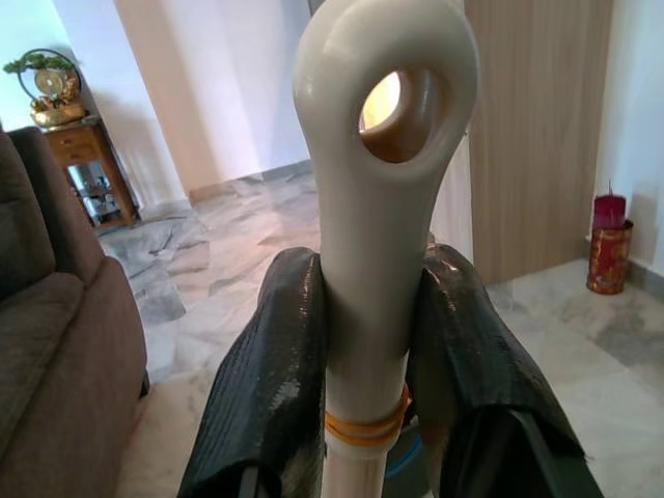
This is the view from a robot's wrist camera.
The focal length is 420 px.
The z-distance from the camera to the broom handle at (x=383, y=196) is 7 cm.
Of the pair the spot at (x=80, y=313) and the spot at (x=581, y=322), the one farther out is the spot at (x=581, y=322).
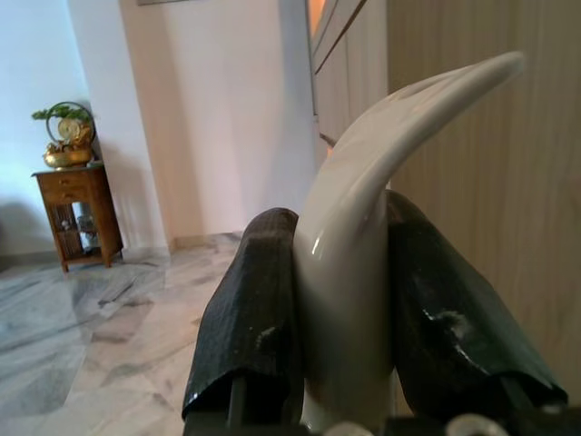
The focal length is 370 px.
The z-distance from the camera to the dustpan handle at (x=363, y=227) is 6 cm.
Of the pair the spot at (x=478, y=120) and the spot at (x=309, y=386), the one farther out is the spot at (x=478, y=120).
